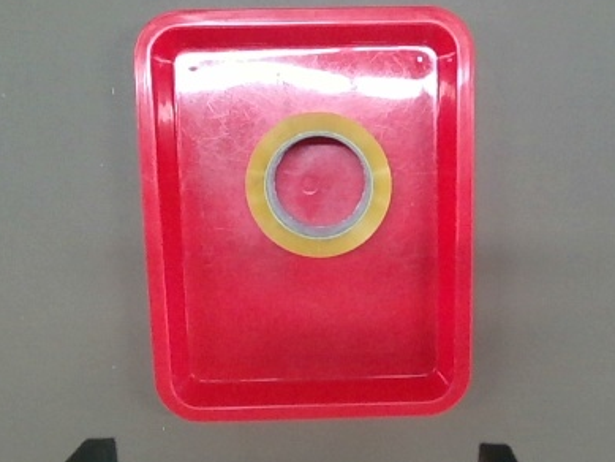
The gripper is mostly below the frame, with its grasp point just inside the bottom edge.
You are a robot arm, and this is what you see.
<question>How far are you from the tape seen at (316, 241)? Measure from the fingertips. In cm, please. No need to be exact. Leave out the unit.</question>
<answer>31</answer>
